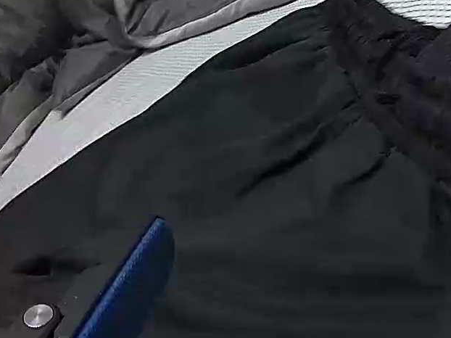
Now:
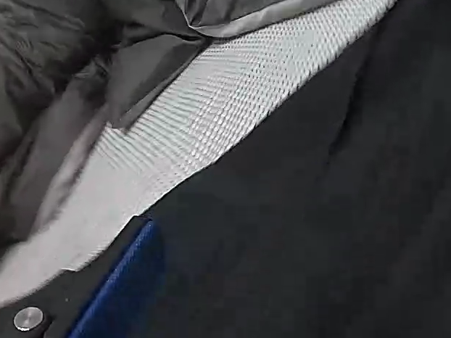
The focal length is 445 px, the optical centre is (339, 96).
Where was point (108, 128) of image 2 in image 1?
[50, 114]
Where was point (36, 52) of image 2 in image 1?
[0, 43]
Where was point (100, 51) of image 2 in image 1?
[52, 54]
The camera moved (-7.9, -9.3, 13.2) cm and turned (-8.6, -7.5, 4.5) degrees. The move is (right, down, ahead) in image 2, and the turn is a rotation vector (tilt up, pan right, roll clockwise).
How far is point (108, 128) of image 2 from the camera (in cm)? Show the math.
Match in image 1: (50, 114)
Lens distortion: too large to triangulate
Depth by eye ≈ 66.5 cm
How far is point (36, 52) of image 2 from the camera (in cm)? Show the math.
Match in image 1: (0, 43)
Lens distortion: too large to triangulate
Depth by eye ≈ 63.6 cm
